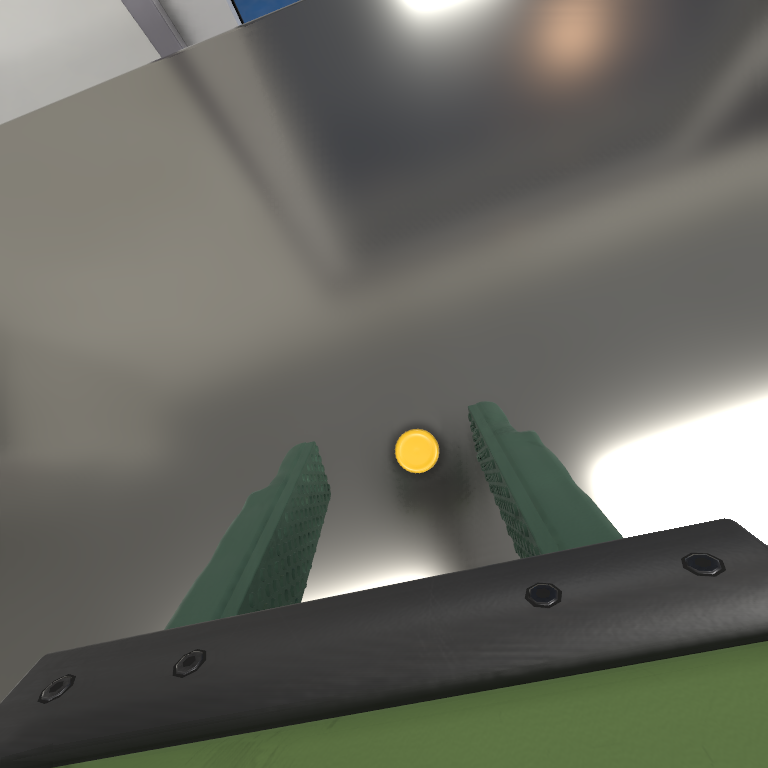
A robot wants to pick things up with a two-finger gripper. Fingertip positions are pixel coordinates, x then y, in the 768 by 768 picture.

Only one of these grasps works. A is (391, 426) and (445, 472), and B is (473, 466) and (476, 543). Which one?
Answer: A

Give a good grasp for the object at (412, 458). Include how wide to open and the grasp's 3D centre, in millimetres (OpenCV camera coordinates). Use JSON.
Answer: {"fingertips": [[414, 414], [419, 488]], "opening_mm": 52, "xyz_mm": [24, 48, 336]}

